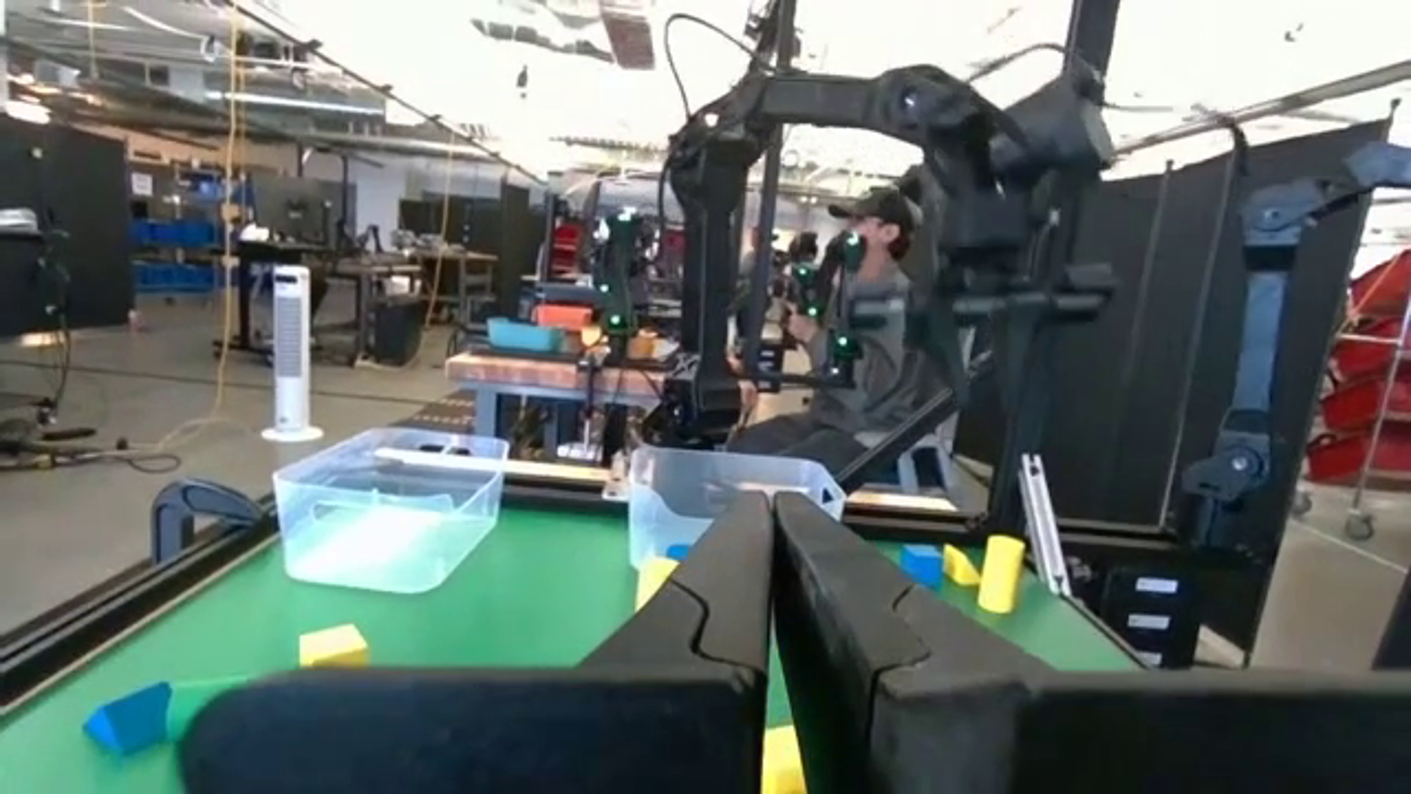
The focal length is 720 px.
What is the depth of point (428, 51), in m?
4.520
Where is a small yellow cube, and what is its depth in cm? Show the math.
Pixel: (336, 647)
Opposite edges: (300, 645), (367, 645)
Apparent span = 367 - 300 = 67 px
True span ≈ 3.9 cm
Distance from the camera = focal length · true span / apparent span = 720 · 3.9 / 67 = 41.9 cm
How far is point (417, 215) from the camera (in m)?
4.957
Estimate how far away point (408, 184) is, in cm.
492.4
